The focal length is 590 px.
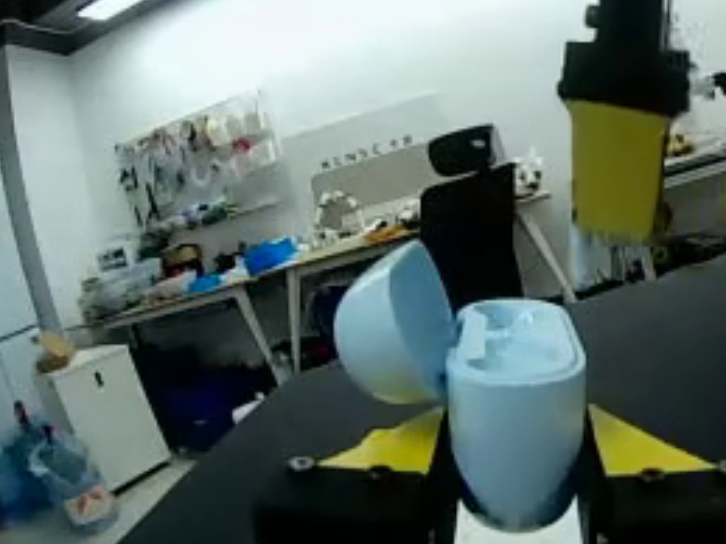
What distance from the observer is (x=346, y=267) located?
2965 millimetres

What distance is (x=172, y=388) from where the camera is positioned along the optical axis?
119.18 inches

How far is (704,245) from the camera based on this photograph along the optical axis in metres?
2.46

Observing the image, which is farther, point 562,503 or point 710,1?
point 710,1

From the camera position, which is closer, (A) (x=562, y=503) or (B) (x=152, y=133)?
(A) (x=562, y=503)

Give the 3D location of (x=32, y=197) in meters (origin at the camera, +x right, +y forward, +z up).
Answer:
(-2.090, 3.248, 0.361)

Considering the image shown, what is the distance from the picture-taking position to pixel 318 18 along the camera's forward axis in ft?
10.47

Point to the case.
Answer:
(511,388)

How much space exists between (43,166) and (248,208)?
1.44 metres

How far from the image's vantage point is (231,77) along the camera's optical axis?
11.087ft

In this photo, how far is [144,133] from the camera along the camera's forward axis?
359.3 centimetres

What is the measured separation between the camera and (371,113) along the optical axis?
10.381 ft

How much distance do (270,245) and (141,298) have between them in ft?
2.85

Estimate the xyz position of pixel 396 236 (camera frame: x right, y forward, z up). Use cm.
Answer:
(14.7, 258.8, 15.3)

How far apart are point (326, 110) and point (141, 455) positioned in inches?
81.55

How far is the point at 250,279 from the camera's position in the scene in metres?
2.82

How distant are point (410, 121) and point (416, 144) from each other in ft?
0.41

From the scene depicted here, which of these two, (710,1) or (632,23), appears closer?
(632,23)
